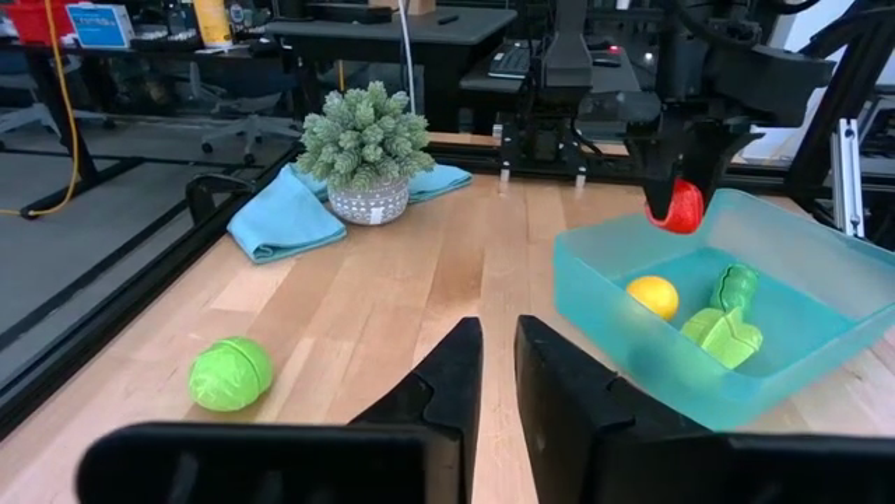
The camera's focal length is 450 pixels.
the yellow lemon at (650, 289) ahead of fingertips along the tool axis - 0.247 metres
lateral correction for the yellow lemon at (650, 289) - right
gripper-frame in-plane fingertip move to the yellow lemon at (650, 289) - right: 0.154 metres, down: 0.098 metres
